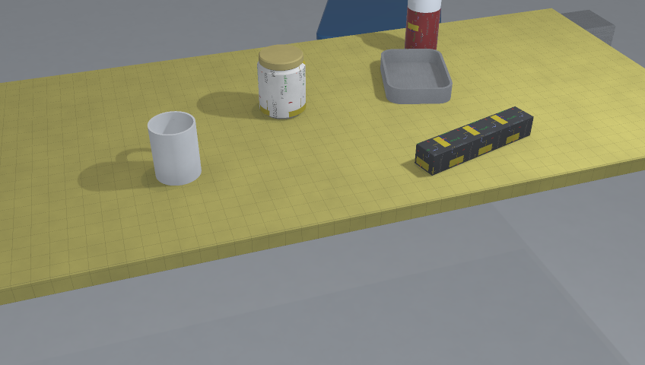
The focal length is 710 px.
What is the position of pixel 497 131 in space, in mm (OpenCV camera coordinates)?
(283, -83, 1143)

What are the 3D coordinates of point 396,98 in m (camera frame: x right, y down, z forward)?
(0.134, -0.152, 1.286)

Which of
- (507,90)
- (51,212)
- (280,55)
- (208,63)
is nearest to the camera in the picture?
(51,212)

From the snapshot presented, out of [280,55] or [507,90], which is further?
[507,90]

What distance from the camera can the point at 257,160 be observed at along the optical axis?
3.745ft

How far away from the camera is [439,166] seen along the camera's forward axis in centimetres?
110.2

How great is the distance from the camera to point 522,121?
116.8 centimetres

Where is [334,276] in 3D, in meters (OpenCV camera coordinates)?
(0.036, 0.286, 2.159)

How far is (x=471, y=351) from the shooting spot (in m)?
1.92

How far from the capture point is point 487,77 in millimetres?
1377

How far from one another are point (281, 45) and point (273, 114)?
12.2 cm

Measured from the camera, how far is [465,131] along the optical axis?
1.14 meters

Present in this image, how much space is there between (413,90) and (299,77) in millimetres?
214

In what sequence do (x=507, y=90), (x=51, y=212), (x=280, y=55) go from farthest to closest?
(x=507, y=90), (x=280, y=55), (x=51, y=212)

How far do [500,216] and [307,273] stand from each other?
27.83 inches

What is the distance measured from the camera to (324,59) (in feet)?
4.73

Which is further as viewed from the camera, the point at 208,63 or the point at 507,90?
the point at 208,63

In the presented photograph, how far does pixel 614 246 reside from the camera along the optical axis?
227.1cm

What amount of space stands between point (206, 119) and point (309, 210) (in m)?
0.32

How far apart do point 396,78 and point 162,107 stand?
0.45 m

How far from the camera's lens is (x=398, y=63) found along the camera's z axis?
1.42 meters

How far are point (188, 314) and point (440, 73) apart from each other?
107.2cm

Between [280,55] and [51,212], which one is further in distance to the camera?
[280,55]
